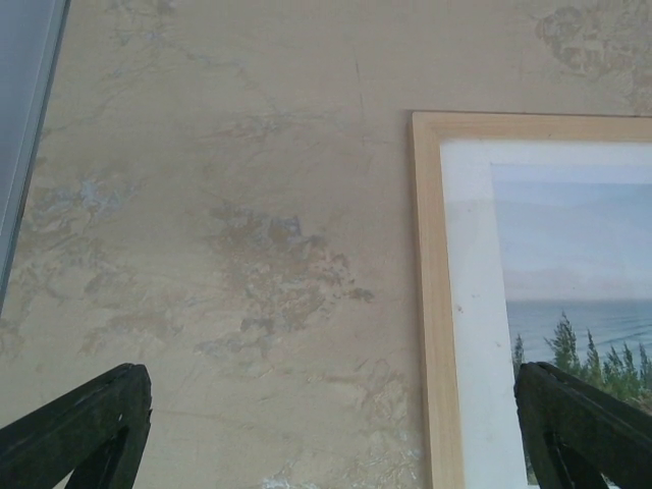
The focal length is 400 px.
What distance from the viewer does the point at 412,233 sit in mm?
317

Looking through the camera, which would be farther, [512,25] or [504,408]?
[512,25]

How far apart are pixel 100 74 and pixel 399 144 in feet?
0.894

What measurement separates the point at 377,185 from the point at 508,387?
18.1 centimetres

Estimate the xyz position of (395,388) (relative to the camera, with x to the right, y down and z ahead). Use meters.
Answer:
(0.049, 0.102, 0.283)

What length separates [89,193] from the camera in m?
0.320

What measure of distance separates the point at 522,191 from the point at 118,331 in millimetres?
334

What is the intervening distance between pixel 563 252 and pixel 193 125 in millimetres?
322

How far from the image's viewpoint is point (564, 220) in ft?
1.050

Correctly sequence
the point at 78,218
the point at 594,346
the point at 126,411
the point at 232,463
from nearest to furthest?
the point at 126,411, the point at 232,463, the point at 594,346, the point at 78,218

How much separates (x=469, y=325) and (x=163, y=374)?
22.5 cm

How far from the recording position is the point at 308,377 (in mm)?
285

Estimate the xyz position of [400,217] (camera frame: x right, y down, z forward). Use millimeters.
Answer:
(59, -23, 320)

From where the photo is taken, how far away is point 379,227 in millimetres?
318

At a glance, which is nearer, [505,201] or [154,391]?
[154,391]

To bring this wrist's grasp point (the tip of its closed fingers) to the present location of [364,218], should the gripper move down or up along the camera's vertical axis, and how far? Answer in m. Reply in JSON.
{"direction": "up", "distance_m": 0.056}

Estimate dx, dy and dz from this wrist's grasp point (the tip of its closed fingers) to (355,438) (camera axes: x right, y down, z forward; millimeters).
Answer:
(18, 100, 179)

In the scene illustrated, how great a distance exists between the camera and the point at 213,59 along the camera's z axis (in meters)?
0.358

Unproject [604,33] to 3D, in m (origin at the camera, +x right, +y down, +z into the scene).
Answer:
(0.268, -0.206, 0.381)

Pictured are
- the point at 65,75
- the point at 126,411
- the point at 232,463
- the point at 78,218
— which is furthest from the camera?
the point at 65,75

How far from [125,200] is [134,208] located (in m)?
0.011

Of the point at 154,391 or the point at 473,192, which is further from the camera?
the point at 473,192

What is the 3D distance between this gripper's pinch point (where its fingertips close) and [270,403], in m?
0.204

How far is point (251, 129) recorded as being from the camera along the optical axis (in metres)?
0.339

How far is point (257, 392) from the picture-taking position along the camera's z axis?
0.922 feet

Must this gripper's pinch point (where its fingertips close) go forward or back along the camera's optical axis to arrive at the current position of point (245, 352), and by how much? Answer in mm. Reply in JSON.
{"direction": "forward", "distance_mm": 193}

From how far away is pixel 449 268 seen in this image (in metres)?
0.307
